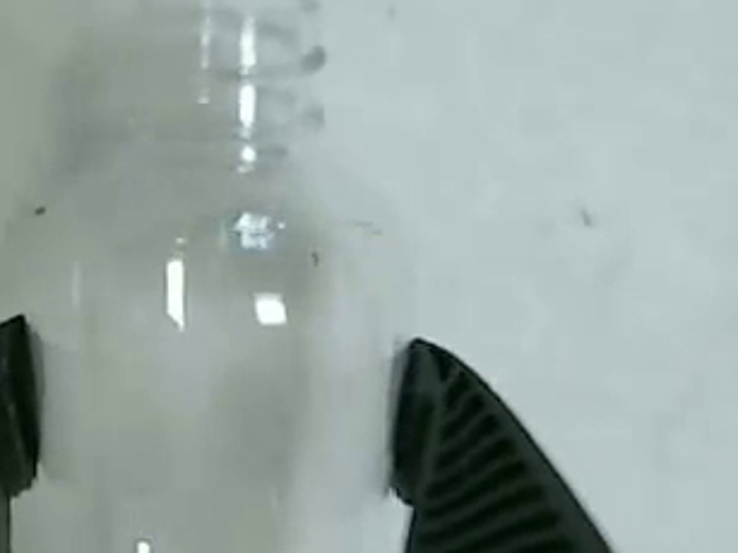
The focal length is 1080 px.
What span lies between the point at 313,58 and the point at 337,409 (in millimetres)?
45

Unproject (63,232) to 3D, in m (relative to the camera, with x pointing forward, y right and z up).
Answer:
(0.132, -0.038, 0.006)

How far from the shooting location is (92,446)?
0.454ft

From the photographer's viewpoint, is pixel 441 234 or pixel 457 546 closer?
pixel 457 546

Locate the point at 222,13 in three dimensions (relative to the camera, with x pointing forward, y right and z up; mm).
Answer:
(128, -17, 32)

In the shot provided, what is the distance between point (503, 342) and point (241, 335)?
0.119 feet

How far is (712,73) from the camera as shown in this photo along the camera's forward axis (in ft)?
0.465

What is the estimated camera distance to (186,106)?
5.13 inches

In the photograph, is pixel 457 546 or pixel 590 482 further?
pixel 590 482

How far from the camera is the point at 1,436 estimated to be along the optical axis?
11.4cm

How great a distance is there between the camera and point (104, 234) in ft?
0.434

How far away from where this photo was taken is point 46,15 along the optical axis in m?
0.125

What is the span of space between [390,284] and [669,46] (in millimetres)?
45

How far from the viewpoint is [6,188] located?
0.130 m

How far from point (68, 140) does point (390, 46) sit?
41 millimetres

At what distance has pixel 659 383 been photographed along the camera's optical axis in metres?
0.155

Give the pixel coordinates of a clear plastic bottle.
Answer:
(227,260)
